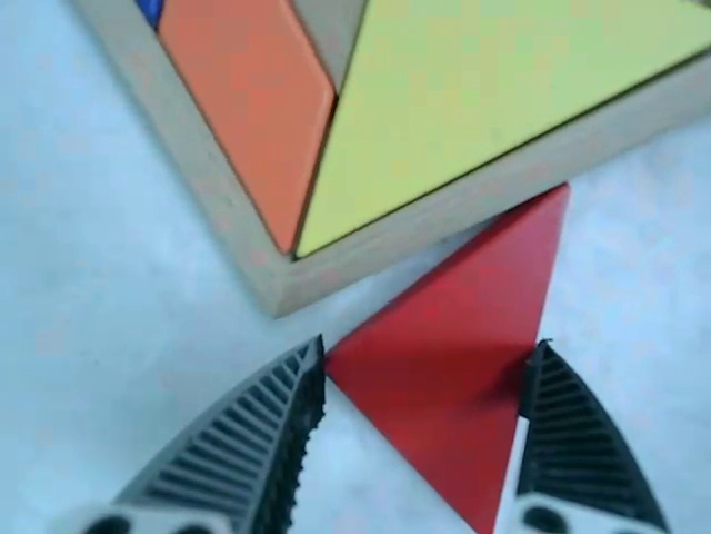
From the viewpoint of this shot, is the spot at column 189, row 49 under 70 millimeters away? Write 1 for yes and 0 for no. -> 0
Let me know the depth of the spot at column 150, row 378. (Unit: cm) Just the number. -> 12.9
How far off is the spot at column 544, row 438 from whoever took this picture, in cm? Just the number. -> 9.3
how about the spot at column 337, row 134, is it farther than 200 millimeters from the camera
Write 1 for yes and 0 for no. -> 0
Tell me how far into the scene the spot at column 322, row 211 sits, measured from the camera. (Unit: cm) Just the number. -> 11.2
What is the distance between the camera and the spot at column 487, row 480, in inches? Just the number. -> 5.1
